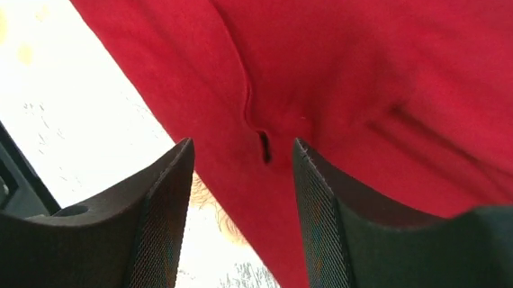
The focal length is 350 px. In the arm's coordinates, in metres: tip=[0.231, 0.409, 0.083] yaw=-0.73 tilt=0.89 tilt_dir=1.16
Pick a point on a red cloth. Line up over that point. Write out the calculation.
Red cloth: pixel (351, 17)
Spot straight below the gripper: (281, 131)
Offset right in the image ~ 0.039 m
Offset up in the image ~ 0.062 m
Image right, in the arm's axes = (cos(yaw), sin(yaw)) = (cos(-0.73), sin(-0.73)) = (0.745, -0.667)
Image up, in the arm's axes = (-sin(yaw), cos(yaw)) = (0.667, 0.745)
Move = offset right * image right + offset up * image up = 0.039 * (0.745, -0.667) + 0.062 * (0.667, 0.745) = (0.070, 0.020) m
Goal = tip + move = (0.231, 0.409) + (0.070, 0.020) = (0.301, 0.429) m
Length of the move = sqrt(0.070**2 + 0.020**2) = 0.073 m
Lined up before the move (within 0.02 m)? 0.073 >= 0.02, so no
